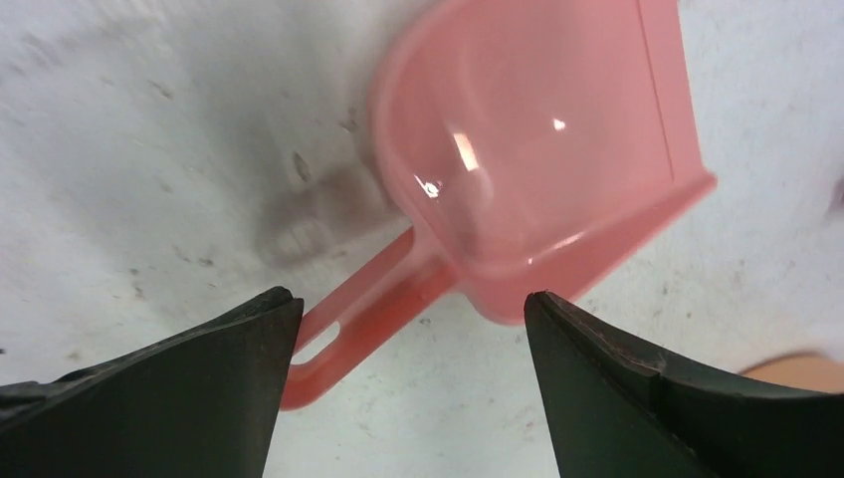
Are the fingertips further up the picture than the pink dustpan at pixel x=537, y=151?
no

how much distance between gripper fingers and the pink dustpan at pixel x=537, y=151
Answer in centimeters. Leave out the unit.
7.7

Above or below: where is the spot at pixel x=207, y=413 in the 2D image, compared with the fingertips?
below

